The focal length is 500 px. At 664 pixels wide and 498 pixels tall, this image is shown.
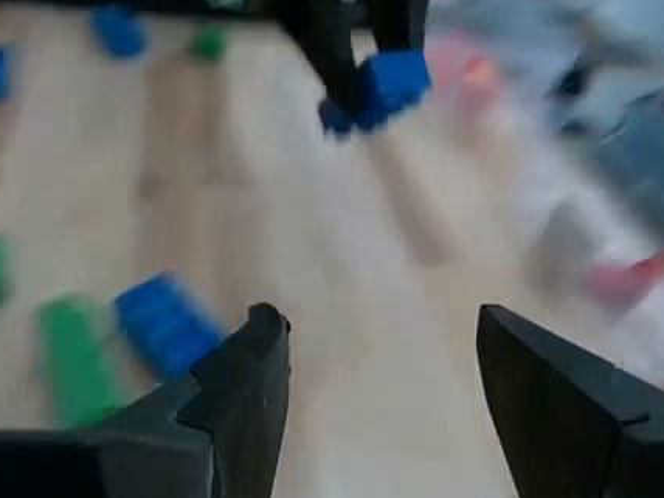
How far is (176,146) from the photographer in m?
0.383

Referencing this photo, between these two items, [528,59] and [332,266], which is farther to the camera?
[528,59]

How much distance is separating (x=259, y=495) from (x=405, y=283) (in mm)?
247

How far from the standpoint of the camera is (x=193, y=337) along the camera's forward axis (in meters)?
0.244

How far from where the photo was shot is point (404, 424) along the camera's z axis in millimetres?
253

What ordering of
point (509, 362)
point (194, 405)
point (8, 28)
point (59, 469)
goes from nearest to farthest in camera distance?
point (59, 469) → point (194, 405) → point (509, 362) → point (8, 28)

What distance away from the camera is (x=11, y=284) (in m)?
0.271

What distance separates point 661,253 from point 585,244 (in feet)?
0.426

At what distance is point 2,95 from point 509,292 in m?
0.404

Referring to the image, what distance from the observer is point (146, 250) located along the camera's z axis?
30.5 centimetres

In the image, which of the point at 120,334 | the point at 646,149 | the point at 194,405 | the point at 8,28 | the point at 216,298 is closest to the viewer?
the point at 194,405

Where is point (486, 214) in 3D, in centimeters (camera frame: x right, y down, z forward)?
(12.0, -2.7, 39.0)

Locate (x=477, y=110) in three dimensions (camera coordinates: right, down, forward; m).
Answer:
(0.139, -0.132, 0.478)

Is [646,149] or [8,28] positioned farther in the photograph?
[8,28]

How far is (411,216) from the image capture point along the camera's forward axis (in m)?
0.373

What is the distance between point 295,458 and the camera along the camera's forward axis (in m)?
0.232

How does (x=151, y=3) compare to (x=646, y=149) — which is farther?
(x=151, y=3)

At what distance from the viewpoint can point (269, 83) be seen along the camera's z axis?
1.574ft

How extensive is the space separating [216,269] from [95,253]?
71 millimetres

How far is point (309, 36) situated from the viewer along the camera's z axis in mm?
230

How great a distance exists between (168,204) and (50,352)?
0.470 ft

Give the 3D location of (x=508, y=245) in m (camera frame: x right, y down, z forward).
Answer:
(0.129, -0.002, 0.367)

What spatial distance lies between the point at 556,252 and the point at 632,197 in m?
0.145
